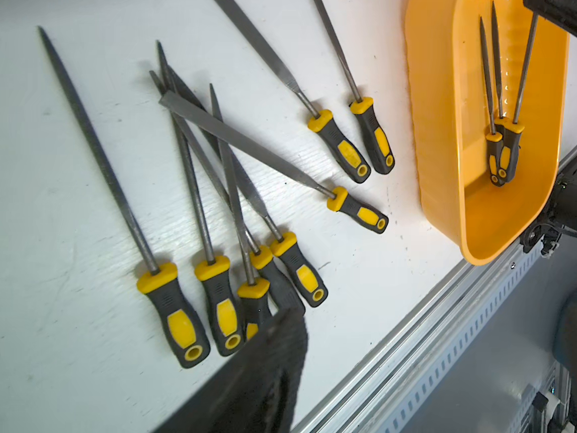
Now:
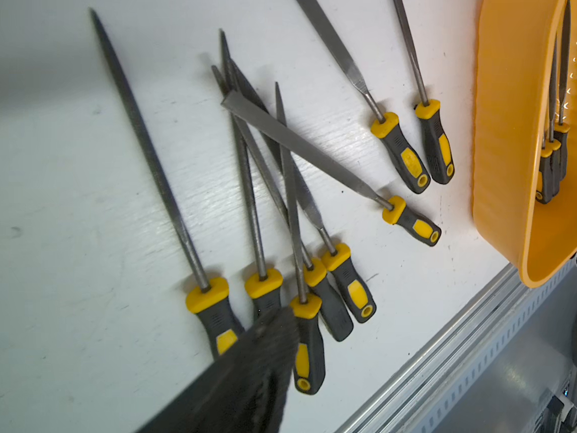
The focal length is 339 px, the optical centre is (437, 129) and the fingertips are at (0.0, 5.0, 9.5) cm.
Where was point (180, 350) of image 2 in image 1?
[135, 332]
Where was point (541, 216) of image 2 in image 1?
[489, 200]
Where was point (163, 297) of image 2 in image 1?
[115, 281]
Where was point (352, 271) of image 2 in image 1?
[300, 257]
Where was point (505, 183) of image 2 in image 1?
[440, 168]
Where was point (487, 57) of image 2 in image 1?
[415, 58]
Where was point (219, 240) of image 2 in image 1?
[167, 228]
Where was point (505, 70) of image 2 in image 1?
[427, 66]
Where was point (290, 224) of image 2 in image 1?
[233, 212]
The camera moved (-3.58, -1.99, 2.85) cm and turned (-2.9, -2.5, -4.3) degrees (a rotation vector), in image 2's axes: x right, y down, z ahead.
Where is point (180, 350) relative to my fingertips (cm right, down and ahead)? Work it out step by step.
In image 1: (135, 332)
Lens distortion: small
Corrected for the turn = (135, 332) rotated by (2.9, 2.5, 4.3) degrees = (155, 282)
Parallax in y = 282 - 350 = -68 px
Pixels from centre = 282 - 129 = 153 px
Depth = (focal length · move down - pixels from centre · move ahead) / parallax = (339 · (-1.99) - 153 · 2.85) / (-68) = (-674.61 - 436.05) / (-68) = -1110.66 / (-68) = 16.3 cm
Right of the camera ≈ -12.4 cm
Down from the camera ≈ 10.0 cm
From the fingertips = (right, down, depth) - fingertips = (-12.4, 10.0, 16.3) - (0.0, 5.0, 9.5) = (-12.4, 5.0, 6.8) cm
If I closed now, would that point be between the fingertips? no
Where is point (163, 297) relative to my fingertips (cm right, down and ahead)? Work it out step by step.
In image 1: (115, 281)
Lens distortion: small
Corrected for the turn = (115, 281) rotated by (2.9, 2.5, 4.3) degrees = (139, 233)
Parallax in y = 233 - 297 = -64 px
Pixels from centre = 233 - 129 = 104 px
Depth = (focal length · move down - pixels from centre · move ahead) / parallax = (339 · (-1.99) - 104 · 2.85) / (-64) = (-674.61 - 296.4) / (-64) = -971.01 / (-64) = 15.2 cm
Right of the camera ≈ -12.4 cm
Down from the camera ≈ 7.1 cm
From the fingertips = (right, down, depth) - fingertips = (-12.4, 7.1, 15.2) - (0.0, 5.0, 9.5) = (-12.4, 2.1, 5.7) cm
If I closed now, would that point be between the fingertips? no
